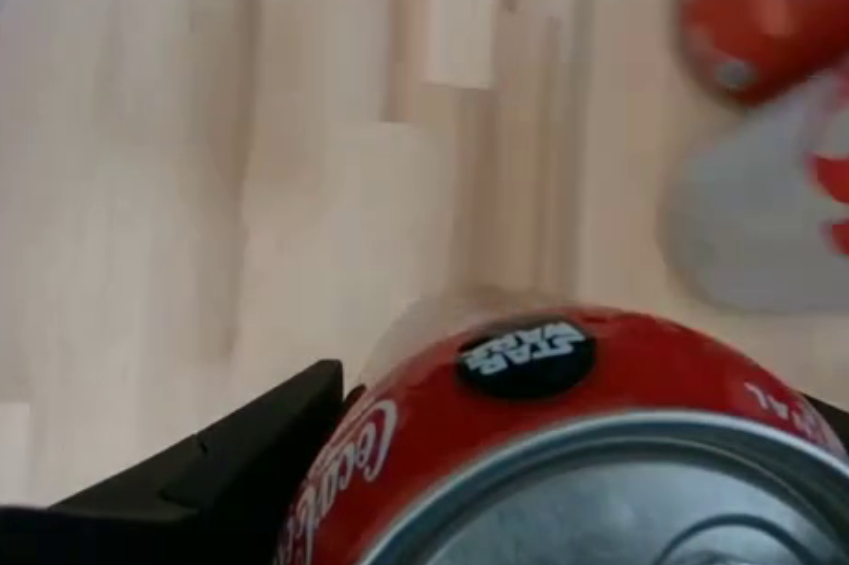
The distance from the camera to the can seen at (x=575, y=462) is 5.6 centimeters.
